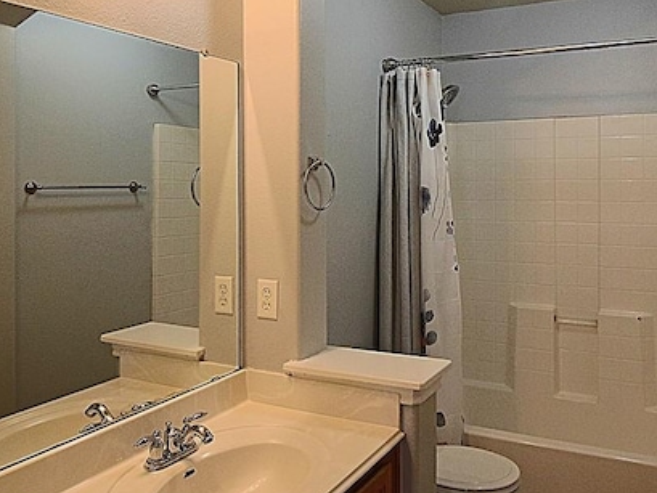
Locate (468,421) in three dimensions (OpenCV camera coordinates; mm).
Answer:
(752, 934, 3410)

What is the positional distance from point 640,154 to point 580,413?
4.53 ft

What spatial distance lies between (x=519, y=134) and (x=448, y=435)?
5.48 feet

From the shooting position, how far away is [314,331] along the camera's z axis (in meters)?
1.95

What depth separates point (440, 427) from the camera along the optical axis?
2.81 m

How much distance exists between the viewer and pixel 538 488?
273 cm

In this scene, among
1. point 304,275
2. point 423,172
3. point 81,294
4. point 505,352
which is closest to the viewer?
point 81,294

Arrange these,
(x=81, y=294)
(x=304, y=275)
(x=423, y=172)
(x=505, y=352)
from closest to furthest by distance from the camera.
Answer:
(x=81, y=294) → (x=304, y=275) → (x=423, y=172) → (x=505, y=352)

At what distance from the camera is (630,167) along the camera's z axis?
314 cm

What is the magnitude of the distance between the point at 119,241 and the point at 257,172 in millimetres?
471

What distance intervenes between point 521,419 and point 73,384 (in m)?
2.60

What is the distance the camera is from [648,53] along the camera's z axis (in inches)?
123

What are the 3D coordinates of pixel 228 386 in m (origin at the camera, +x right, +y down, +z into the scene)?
(-0.28, 0.40, 1.89)

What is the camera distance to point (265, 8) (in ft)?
6.08

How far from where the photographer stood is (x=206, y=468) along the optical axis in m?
1.58

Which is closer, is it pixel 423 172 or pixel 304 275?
pixel 304 275

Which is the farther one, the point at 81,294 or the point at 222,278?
the point at 222,278

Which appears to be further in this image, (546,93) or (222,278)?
(546,93)

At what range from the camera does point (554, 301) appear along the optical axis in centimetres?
339

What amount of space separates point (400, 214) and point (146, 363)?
155cm

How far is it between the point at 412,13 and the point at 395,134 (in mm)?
787

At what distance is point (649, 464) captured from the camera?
2.49m

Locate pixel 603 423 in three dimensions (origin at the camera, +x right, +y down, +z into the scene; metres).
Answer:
(1.42, 0.91, 3.23)
